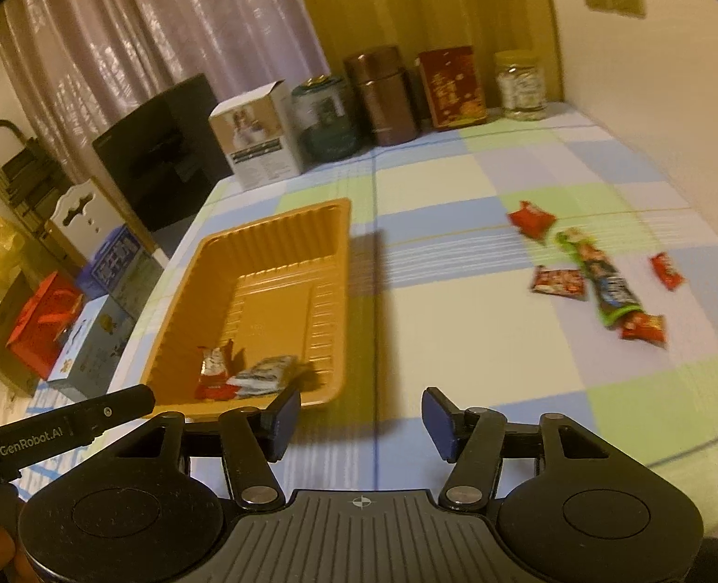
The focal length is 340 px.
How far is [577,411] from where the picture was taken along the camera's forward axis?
21.8cm

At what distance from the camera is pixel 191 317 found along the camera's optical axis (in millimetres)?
373

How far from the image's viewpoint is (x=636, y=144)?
0.416 metres

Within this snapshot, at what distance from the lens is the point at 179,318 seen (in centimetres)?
35.5

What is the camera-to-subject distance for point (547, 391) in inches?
9.43

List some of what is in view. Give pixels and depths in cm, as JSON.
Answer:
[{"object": "long green bar", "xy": [600, 279], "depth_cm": 27.3}]

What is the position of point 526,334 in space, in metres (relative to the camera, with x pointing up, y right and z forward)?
(-0.036, 0.148, 0.283)

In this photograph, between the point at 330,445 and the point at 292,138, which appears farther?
the point at 292,138

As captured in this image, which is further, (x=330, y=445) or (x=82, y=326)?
(x=82, y=326)

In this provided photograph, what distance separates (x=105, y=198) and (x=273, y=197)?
3.912ft

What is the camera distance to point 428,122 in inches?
26.41

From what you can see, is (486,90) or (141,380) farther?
(486,90)

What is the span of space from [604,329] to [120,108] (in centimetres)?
205.7

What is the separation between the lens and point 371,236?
17.84 inches

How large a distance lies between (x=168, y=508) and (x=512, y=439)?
0.273 ft

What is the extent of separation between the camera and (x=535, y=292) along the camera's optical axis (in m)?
0.310

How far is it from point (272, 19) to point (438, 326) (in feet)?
4.953

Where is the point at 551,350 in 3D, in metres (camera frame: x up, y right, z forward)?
(-0.048, 0.165, 0.263)
